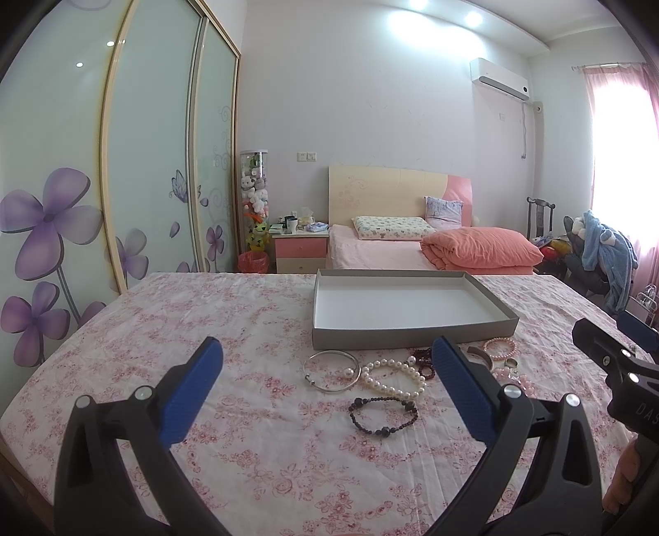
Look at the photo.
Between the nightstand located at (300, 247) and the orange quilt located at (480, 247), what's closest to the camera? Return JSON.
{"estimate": "orange quilt"}
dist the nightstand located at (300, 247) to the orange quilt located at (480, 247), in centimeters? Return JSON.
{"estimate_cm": 138.6}
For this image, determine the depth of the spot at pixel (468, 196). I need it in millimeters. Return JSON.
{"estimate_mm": 2253}
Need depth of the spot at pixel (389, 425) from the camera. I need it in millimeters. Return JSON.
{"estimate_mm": 209}
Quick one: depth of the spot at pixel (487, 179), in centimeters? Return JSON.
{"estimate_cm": 228.7}
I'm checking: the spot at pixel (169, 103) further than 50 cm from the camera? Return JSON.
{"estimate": true}
